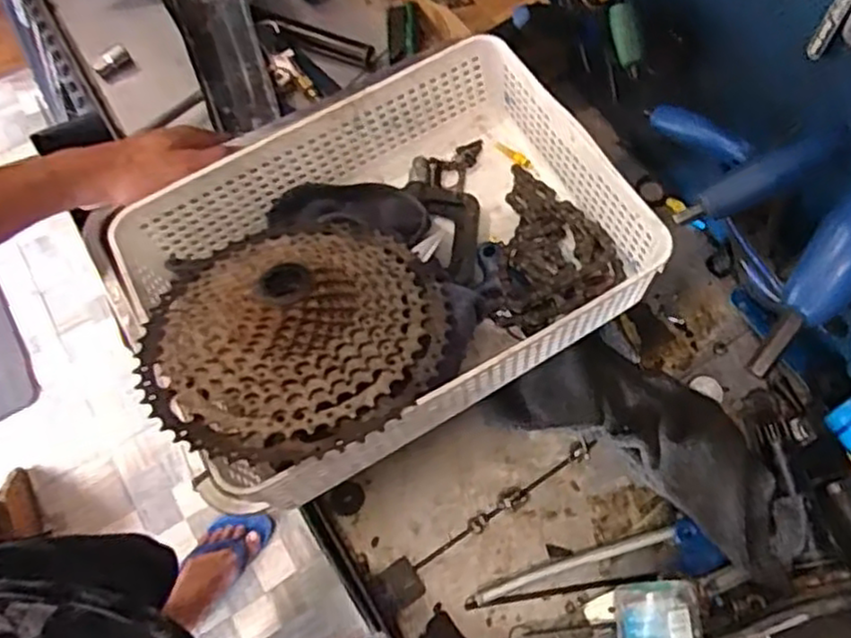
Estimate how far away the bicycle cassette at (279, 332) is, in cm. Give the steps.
Edge pixels: (138, 354), (461, 356)
Actual size ≈ 20.5 cm
Size in the image = √((461 − 138)² + (356 − 354)²) = 323 px
Focal length ≈ 720 px
Distance = focal length × actual size ÷ size in the image = 720 × 20.5 ÷ 323 = 45.7 cm
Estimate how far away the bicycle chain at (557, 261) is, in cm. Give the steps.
Edge pixels: (524, 168), (524, 337)
Actual size ≈ 13.1 cm
Size in the image = 337 − 168 = 169 px
Distance = focal length × actual size ÷ size in the image = 720 × 13.1 ÷ 169 = 55.8 cm
